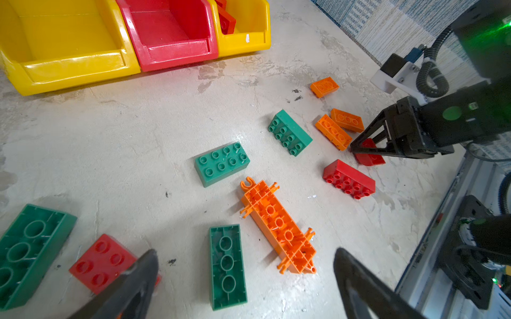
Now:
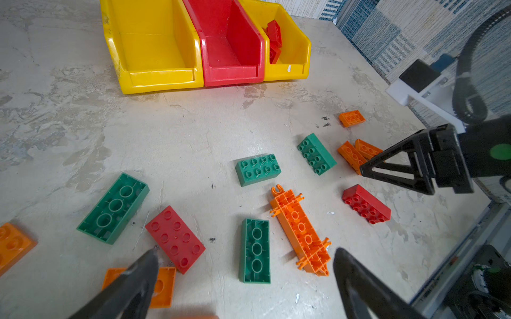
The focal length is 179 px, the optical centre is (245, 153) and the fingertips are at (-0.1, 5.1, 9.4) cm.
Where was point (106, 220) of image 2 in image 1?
[6, 275]
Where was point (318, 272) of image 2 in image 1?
[304, 271]
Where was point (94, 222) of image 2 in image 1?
out of view
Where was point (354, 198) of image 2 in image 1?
[335, 175]
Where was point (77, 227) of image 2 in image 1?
out of view
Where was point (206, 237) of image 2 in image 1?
[163, 261]
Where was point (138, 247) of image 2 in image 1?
[67, 297]
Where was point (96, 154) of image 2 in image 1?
out of view
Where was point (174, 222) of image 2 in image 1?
[111, 255]
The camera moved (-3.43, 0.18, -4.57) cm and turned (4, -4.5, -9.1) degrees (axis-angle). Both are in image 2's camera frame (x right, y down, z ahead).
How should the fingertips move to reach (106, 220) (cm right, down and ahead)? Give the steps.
Same point in image 1: (6, 275)
Lens distortion: small
Corrected for the turn = (6, 275) rotated by (-4, 4.5, 9.1) degrees = (17, 244)
Disparity in x = 17 − 106 = -89 px
Pixels from centre = 17 − 245 = -228 px
Depth = (focal length × move right − pixels from centre × move ahead) / disparity = (179 × (-3.43) − (-228) × (-4.57)) / (-89) = (-613.97 − 1041.96) / (-89) = -1655.93 / (-89) = 18.6 cm
Right of the camera ≈ -14.5 cm
Down from the camera ≈ 6.5 cm
Offset = (right, down, depth) − fingertips = (-14.5, 6.5, 18.6) − (-0.1, 5.1, 9.4) = (-14.4, 1.4, 9.2) cm
Would closing now pinch that exact spot? no
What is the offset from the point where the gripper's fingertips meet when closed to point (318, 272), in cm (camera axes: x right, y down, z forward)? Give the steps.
Same point in image 1: (304, 271)
Lens distortion: small
Corrected for the turn = (304, 271) rotated by (-4, 4.5, 9.1) degrees = (301, 303)
Disparity in y = 303 − 272 = 31 px
Pixels from centre = 303 − 153 = 150 px
Depth = (focal length × move down − pixels from centre × move ahead) / disparity = (179 × 0.18 − 150 × (-4.57)) / 31 = (32.22 − (-685.5)) / 31 = 717.72 / 31 = 23.2 cm
Right of the camera ≈ 9.6 cm
Down from the camera ≈ 14.5 cm
Offset = (right, down, depth) − fingertips = (9.6, 14.5, 23.2) − (-0.1, 5.1, 9.4) = (9.7, 9.4, 13.8) cm
Would closing now pinch that exact spot? no
